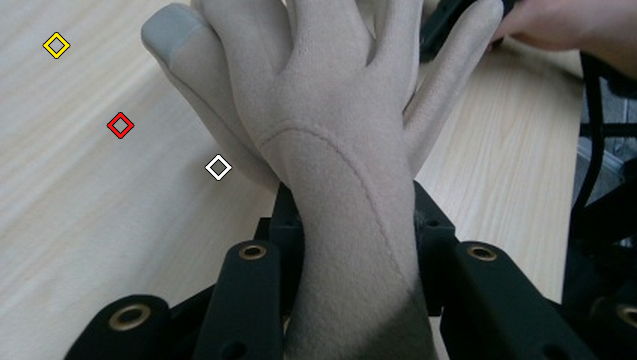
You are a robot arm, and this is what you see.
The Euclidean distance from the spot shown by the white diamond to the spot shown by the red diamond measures 6 cm.
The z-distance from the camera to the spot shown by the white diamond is 19 cm.
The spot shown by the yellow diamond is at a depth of 19 cm.
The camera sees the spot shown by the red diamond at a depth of 18 cm.
